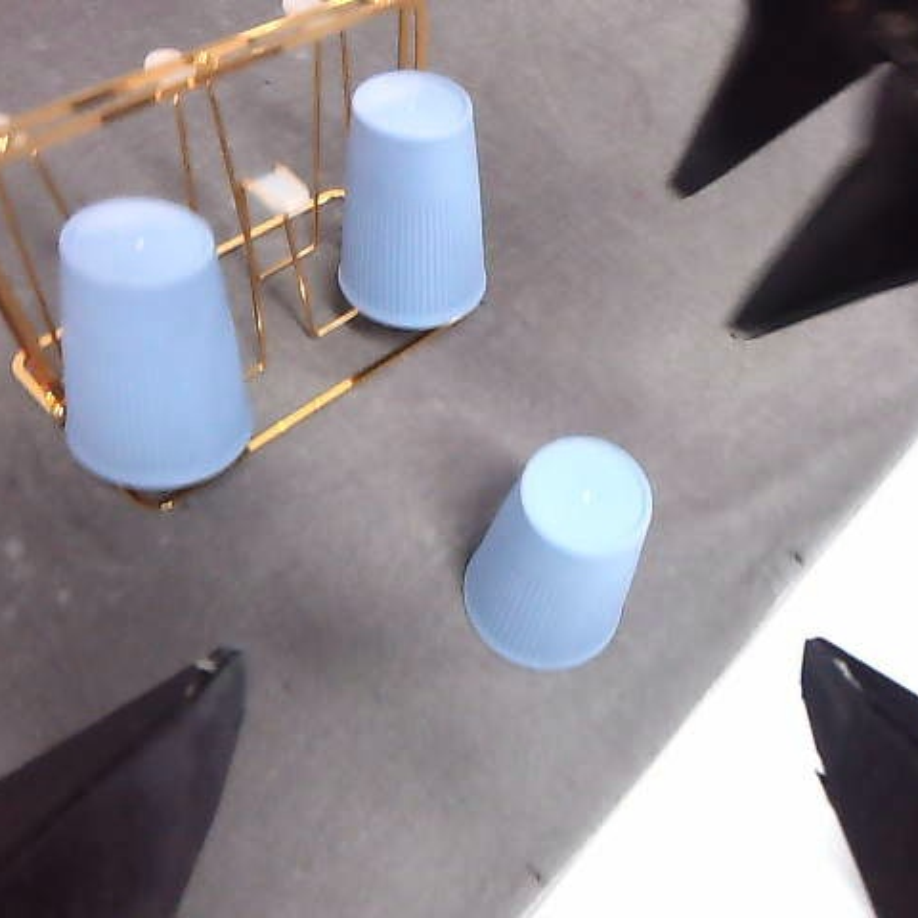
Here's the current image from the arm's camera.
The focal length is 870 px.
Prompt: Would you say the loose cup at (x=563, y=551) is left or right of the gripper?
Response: right

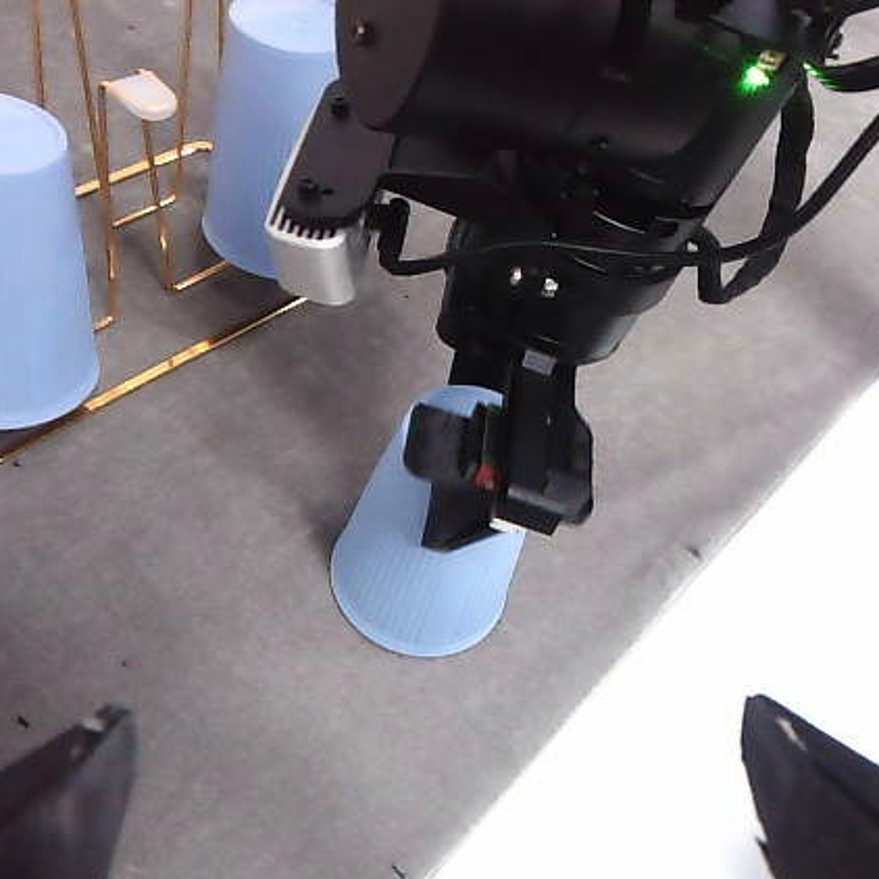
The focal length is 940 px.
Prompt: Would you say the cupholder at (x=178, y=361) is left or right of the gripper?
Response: left

